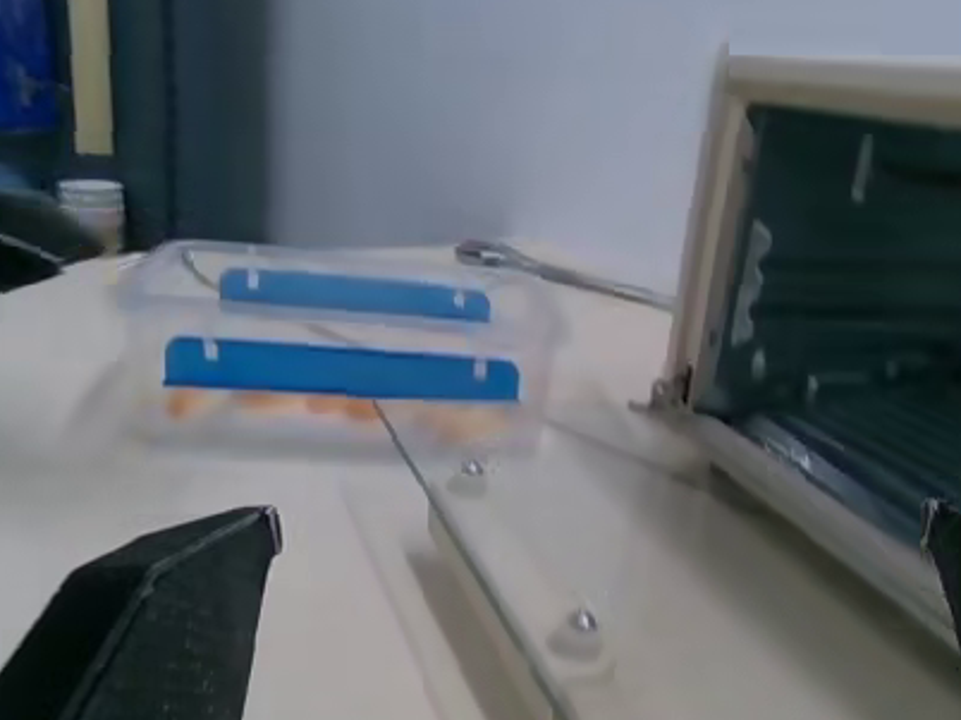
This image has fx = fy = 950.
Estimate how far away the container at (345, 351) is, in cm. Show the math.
Real size: about 18.5 cm
Opposite edges: (127, 341), (550, 362)
Size in pixels = sqrt((550 - 127)^2 + (362 - 341)^2) = 424 px
Distance from the camera = focal length * real size / size in pixels = 950 * 18.5 / 424 = 41.5 cm
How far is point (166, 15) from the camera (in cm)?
101.2
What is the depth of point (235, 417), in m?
0.479
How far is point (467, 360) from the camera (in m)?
0.417
